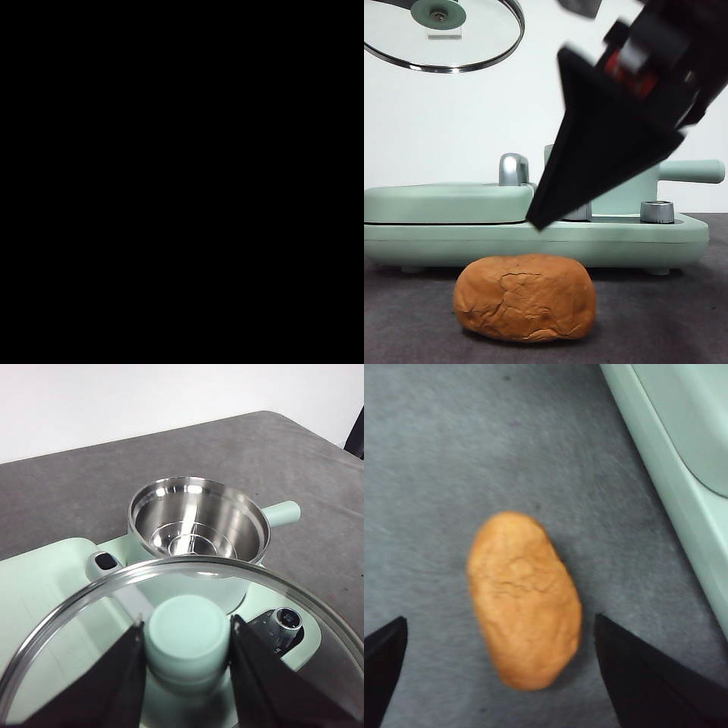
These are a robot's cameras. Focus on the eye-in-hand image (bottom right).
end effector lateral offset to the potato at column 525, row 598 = 0.011m to the right
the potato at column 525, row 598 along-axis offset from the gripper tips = 0.036m
